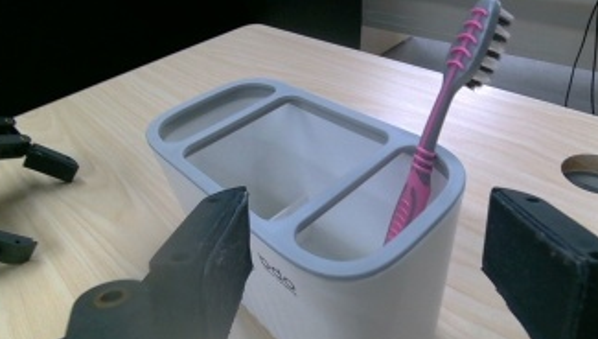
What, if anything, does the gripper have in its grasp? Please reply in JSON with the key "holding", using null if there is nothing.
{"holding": null}
Tell me how far it is between the spot at [208, 181] and the pink toothbrush seen at [438, 113]. Reply in plain English.
Around 0.093 metres, point to point.
Distance of the spot at [427, 133] from the lens? Reply in plain English.
Estimated at 0.150 metres.
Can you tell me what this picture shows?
A white and grey divided holder with a pink and grey toothbrush in one compartment stands on a pale wooden table, with black gripper jaws in the foreground.
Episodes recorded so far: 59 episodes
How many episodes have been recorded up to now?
So far, 59 episodes have been recorded.
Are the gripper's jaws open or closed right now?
The gripper is open.
So how far away from us is the spot at [304, 151] in this picture? Reply in plain English.
0.240 metres.
Checking: how far is the pink toothbrush seen at [438, 113] from my camera right now? Reply in plain English.
Roughly 0.148 metres.
